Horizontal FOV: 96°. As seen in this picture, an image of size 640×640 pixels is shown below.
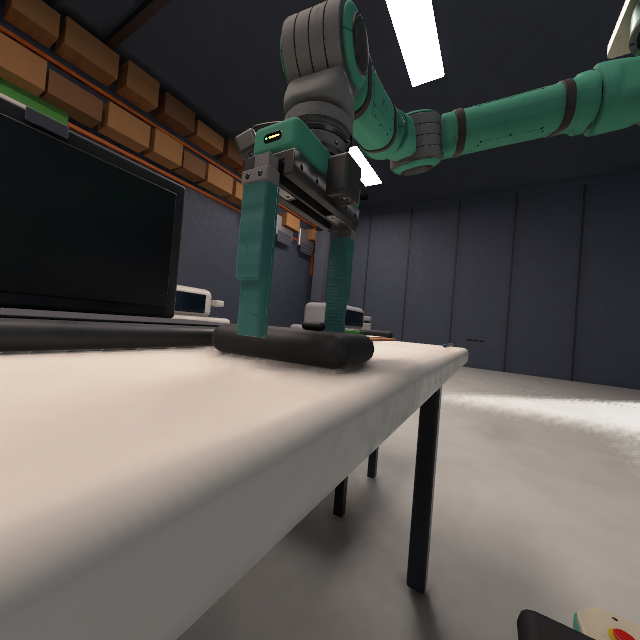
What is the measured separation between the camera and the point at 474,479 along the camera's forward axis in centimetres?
157.9

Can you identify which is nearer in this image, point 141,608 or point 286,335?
point 141,608

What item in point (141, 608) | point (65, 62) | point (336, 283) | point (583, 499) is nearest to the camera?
point (141, 608)

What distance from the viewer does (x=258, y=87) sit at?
4.702 m

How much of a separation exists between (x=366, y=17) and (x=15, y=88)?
432.7 centimetres

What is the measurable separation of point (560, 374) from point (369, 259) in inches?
216.56

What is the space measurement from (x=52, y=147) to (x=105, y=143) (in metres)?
5.331

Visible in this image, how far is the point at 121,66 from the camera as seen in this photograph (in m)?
4.368

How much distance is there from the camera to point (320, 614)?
77.4 cm

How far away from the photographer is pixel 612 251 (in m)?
6.087

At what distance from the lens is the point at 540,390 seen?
4.708 m

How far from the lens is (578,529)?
1.223 metres

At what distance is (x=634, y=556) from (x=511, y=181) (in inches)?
310.67

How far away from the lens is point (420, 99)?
4672 millimetres

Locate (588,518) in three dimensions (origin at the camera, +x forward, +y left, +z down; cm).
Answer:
(130.7, -121.9, 90.1)

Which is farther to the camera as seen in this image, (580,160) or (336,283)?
(580,160)

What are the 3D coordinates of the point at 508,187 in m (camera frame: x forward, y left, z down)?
(7.114, -4.658, -3.274)

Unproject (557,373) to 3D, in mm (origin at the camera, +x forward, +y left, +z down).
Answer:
(6436, -5309, 1196)

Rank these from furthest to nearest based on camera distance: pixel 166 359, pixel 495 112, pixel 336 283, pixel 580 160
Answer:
1. pixel 580 160
2. pixel 495 112
3. pixel 336 283
4. pixel 166 359

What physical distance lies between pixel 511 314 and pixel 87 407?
829.3 cm

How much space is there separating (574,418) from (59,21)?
7661 mm

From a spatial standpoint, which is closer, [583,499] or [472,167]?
[583,499]

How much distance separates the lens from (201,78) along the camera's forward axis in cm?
461.8
